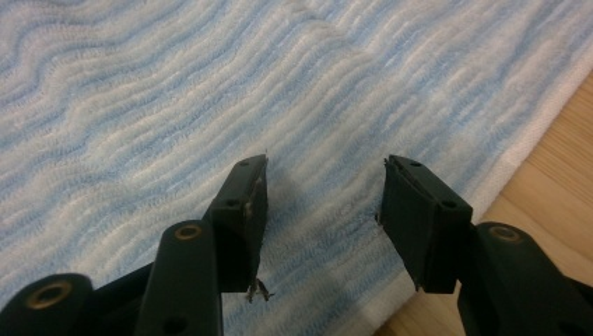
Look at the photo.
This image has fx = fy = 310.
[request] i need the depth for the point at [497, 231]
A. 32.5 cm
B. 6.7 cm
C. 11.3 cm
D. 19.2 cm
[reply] B.
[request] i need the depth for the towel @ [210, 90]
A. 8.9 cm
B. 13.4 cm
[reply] B.
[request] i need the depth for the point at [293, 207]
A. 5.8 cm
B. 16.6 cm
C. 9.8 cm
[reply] C.
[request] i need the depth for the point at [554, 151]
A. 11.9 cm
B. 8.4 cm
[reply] A.
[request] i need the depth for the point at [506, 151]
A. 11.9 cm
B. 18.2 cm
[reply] A.
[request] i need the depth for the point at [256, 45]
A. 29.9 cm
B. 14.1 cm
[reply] B.
